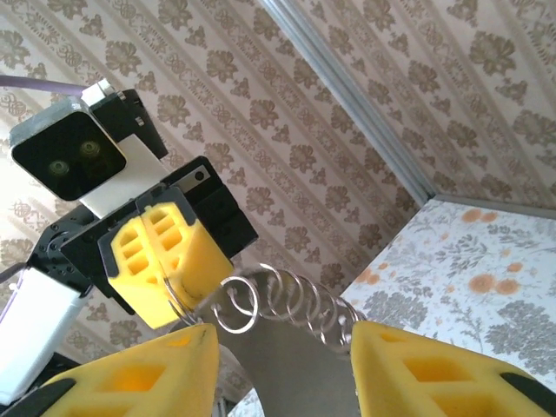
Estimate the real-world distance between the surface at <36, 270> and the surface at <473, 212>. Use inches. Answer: A string stretched from the surface at <36, 270> to the surface at <473, 212> would measure 28.9 inches.
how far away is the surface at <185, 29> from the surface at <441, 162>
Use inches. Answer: The straight-line distance between the surface at <441, 162> and the surface at <185, 29> is 24.5 inches.
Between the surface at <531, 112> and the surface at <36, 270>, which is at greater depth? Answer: Between the surface at <531, 112> and the surface at <36, 270>, the more distant from the lens is the surface at <531, 112>.
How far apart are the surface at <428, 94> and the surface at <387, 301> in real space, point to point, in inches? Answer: Measured in 3D, the distance from the surface at <428, 94> to the surface at <387, 301> is 16.1 inches.
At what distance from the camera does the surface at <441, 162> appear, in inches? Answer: The camera sees the surface at <441, 162> at a depth of 29.8 inches.
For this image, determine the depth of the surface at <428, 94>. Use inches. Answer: The surface at <428, 94> appears at a camera distance of 24.3 inches.
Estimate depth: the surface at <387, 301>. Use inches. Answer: From where the picture was taken, the surface at <387, 301> is about 26.9 inches away.
